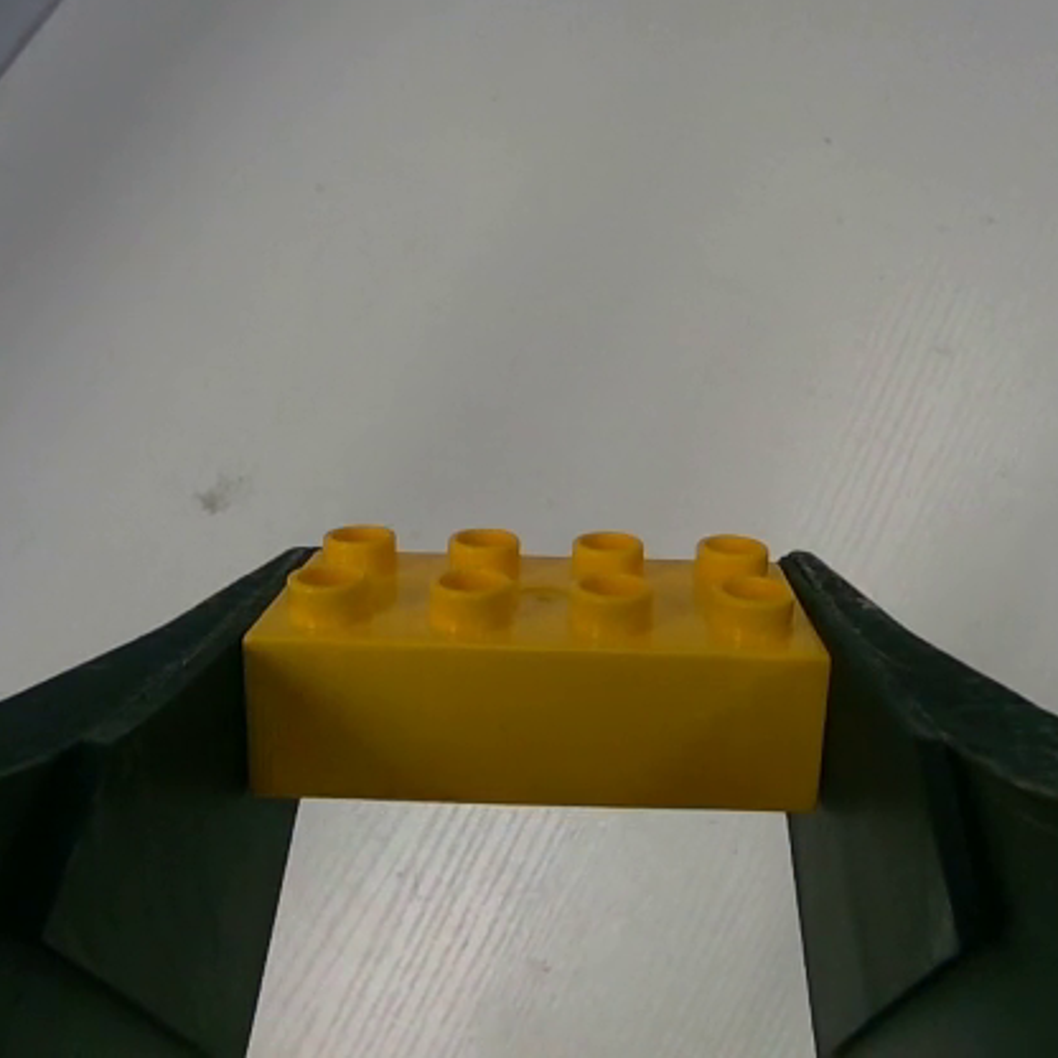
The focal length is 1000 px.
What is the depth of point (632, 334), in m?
0.37
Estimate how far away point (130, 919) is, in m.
0.08
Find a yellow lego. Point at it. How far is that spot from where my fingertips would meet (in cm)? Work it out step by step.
Where the fingertips would meet: at (539, 577), depth ≈ 14.9 cm
Yellow lego: at (471, 675), depth ≈ 10.7 cm
Forward = object depth - fingertip depth = 10.7 - 14.9 = -4.2 cm
Right of the fingertips ≈ -0.6 cm
Down from the fingertips ≈ 0.6 cm
Distance = √(forward² + right² + down²) = √((-4.2)² + (-0.6)² + 0.6²) = 4.3 cm
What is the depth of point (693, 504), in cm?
34.1
